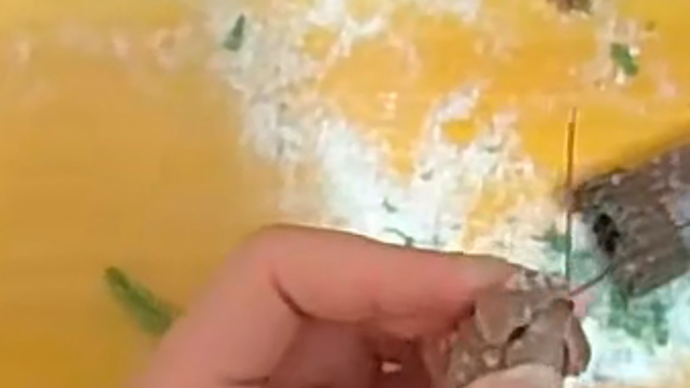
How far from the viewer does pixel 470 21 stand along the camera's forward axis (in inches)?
17.13

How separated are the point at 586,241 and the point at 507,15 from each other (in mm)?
91

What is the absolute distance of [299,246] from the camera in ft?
0.70

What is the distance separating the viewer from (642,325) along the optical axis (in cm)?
38.7

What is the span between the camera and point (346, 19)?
43.7cm

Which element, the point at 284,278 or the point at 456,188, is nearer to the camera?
the point at 284,278

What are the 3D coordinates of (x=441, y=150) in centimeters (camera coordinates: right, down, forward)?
(3.3, -1.5, 41.7)

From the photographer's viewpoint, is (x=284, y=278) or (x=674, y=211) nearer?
(x=284, y=278)

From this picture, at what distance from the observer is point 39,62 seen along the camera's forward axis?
44.0 centimetres

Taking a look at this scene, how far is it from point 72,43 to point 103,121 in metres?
0.03

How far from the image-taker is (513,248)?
0.40 m

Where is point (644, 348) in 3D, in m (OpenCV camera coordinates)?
(0.094, 0.049, 0.387)

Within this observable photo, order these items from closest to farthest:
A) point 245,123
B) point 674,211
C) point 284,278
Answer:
point 284,278 < point 674,211 < point 245,123

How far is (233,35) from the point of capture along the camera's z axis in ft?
1.43

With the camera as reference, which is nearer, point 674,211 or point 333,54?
point 674,211

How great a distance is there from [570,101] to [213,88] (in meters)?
0.12

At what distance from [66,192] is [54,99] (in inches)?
1.43

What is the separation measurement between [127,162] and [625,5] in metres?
0.18

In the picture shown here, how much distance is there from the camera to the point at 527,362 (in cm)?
20.2

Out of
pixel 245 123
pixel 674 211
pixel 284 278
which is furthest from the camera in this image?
pixel 245 123

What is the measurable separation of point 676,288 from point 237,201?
147 mm

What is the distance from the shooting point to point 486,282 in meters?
0.21

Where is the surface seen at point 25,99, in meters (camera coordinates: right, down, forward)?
(-0.111, -0.033, 0.434)
